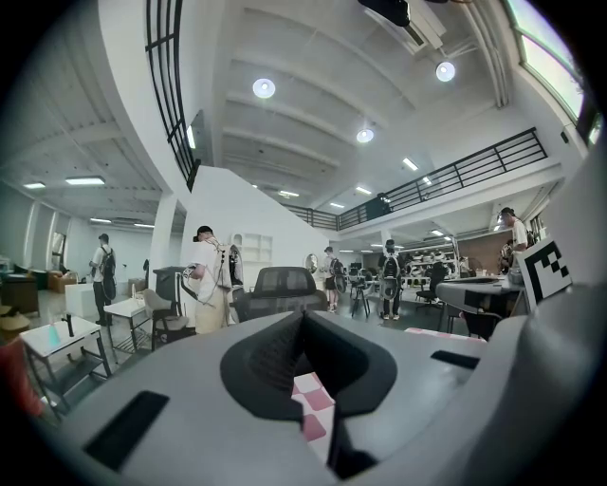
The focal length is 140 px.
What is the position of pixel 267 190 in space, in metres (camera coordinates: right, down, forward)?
(-2.288, -3.345, 9.269)

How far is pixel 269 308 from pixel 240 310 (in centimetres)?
16.1

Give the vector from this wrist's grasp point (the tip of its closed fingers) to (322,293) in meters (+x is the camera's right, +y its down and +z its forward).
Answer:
(0.127, 0.295, 0.779)

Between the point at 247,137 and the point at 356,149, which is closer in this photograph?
the point at 247,137

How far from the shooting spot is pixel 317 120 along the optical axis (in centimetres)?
476.1

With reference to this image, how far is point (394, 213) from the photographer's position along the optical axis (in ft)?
14.94

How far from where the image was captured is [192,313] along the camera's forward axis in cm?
173.5

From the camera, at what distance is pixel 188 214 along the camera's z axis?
3.02m

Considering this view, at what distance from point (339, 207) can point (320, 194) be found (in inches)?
87.01

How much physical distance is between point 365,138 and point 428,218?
131.26 inches

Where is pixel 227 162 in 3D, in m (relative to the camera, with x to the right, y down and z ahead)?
(-3.929, -4.060, 6.546)

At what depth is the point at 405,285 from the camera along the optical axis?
14.917ft

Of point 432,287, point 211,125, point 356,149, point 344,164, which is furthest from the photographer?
point 344,164

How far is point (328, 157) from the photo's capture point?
265.79 inches

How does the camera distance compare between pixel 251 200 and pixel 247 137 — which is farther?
pixel 247 137

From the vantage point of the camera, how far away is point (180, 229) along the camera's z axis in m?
4.49

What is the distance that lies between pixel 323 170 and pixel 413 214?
537.8 cm

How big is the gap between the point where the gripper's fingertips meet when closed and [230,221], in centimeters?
384.5

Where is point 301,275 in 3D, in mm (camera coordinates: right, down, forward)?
(-5, 220, 865)

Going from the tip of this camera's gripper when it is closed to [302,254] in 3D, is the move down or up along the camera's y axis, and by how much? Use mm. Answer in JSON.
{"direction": "down", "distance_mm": 400}

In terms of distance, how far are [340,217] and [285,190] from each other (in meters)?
4.32

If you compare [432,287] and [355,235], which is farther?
[355,235]

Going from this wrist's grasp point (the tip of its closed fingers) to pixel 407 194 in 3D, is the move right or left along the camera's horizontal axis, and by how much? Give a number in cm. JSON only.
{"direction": "right", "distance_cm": 419.8}

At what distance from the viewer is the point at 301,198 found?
1033.3cm

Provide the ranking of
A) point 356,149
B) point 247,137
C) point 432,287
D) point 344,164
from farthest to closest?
point 344,164 > point 356,149 > point 247,137 > point 432,287

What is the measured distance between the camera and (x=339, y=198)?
973.6 cm

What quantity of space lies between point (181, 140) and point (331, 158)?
660.7 cm
